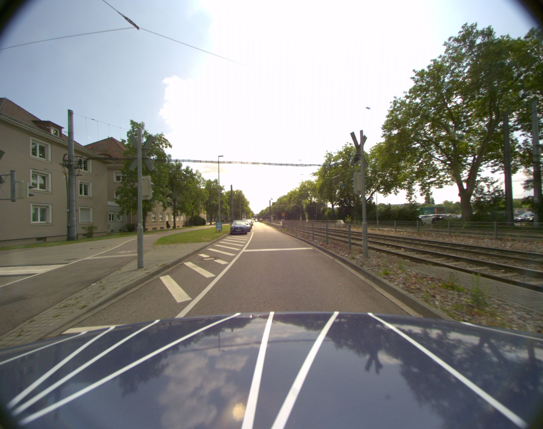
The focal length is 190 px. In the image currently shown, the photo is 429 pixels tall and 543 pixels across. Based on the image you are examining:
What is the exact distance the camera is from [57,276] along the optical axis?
6093 mm

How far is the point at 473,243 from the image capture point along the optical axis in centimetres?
1164

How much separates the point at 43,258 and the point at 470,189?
116 ft

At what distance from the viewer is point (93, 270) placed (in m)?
6.71

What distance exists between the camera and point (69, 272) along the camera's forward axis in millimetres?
6596

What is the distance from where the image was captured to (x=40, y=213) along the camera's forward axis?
57.7ft

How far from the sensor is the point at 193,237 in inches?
683

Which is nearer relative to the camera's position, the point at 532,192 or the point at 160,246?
the point at 160,246

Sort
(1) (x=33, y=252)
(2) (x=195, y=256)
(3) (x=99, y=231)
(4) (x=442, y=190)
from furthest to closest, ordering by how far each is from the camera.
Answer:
(4) (x=442, y=190) > (3) (x=99, y=231) > (1) (x=33, y=252) > (2) (x=195, y=256)

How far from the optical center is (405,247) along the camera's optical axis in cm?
1145

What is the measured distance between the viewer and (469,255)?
320 inches

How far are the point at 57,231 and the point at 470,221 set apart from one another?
43.0m

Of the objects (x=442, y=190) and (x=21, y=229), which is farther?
(x=442, y=190)

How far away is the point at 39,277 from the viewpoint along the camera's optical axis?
19.8ft

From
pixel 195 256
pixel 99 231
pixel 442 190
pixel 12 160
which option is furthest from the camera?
pixel 442 190

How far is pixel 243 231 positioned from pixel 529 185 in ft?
82.9

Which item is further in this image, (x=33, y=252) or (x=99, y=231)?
(x=99, y=231)

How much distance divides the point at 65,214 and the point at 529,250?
35212mm

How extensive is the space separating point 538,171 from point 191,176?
4535 centimetres

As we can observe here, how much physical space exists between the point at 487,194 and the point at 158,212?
5224cm

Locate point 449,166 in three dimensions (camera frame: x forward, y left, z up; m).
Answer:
(25.47, -23.58, 6.63)

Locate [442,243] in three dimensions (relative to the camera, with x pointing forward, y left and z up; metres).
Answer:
(12.47, -11.13, -1.72)

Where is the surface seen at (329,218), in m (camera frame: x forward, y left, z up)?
(58.73, -17.50, -0.56)
